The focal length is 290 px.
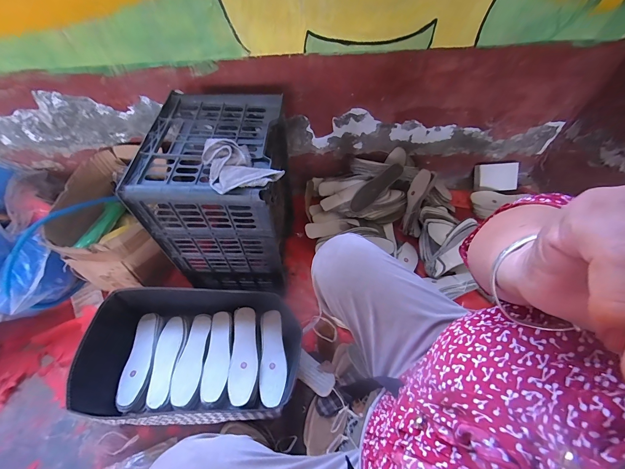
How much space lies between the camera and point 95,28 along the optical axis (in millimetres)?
677

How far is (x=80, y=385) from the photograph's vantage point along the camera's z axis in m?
0.642

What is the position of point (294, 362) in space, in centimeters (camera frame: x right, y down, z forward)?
(-4.8, 33.3, 75.3)

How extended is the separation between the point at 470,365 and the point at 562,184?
1157mm

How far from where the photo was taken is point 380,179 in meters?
0.994

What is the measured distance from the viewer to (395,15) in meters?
0.782

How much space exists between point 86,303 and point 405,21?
50.37 inches

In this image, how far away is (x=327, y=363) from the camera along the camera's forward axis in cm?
76.7

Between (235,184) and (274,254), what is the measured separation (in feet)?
0.819

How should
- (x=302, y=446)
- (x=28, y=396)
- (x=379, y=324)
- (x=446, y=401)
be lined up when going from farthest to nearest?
(x=28, y=396), (x=302, y=446), (x=379, y=324), (x=446, y=401)

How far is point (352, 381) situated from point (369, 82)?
32.41 inches

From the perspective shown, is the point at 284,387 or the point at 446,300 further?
the point at 284,387

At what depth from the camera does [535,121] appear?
3.159ft

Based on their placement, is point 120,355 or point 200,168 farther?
point 120,355

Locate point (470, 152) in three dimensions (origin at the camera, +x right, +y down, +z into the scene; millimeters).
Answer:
(584, -303, 1070)

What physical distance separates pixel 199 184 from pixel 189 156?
93 mm

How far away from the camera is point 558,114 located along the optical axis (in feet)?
3.084

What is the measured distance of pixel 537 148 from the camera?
1071 mm

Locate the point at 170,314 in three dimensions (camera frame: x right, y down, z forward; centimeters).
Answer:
(-41.6, 23.5, 84.5)

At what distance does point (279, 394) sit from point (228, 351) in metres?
0.178

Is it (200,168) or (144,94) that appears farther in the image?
(144,94)

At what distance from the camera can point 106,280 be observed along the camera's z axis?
84.6cm

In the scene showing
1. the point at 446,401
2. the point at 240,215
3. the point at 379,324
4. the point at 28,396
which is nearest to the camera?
the point at 446,401
